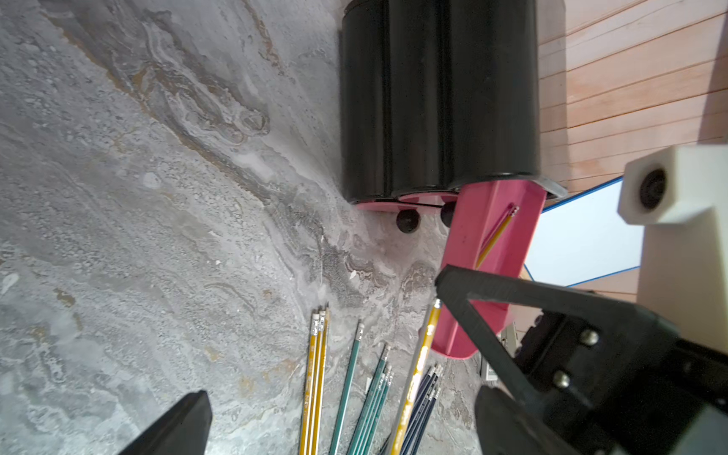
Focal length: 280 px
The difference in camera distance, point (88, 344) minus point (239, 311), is -2.8 inches.
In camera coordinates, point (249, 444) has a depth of 8.9 inches.
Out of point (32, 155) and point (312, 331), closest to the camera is point (32, 155).
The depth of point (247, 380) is 9.0 inches.
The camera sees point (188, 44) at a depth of 8.1 inches.
